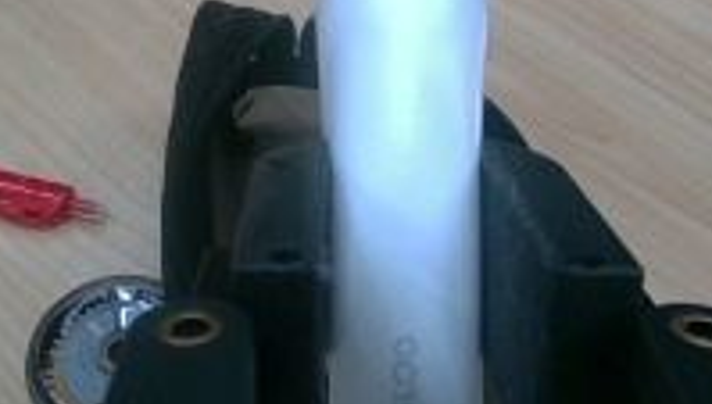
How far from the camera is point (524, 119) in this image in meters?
0.318

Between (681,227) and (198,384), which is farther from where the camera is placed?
(681,227)

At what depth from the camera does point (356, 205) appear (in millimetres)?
103

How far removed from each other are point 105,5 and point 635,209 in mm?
228

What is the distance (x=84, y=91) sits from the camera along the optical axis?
289mm

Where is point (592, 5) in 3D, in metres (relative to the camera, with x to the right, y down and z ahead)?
(0.115, -0.096, 0.380)

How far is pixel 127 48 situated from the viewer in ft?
1.009

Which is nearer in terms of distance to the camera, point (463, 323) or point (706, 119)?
point (463, 323)

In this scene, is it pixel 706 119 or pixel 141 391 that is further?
pixel 706 119

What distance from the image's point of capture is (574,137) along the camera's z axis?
316 millimetres

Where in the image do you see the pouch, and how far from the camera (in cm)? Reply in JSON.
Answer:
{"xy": [209, 105], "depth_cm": 19.2}

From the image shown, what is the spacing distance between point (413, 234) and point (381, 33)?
0.028 meters

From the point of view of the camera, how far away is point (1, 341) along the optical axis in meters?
0.222

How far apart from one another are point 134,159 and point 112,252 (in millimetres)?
40

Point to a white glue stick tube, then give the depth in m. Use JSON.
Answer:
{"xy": [406, 51], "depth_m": 0.106}

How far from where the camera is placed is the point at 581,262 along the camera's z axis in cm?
7.8

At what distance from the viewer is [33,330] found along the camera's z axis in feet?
0.739

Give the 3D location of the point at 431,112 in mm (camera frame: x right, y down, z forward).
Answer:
(10, -12, 105)

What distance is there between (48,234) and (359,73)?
0.568 ft
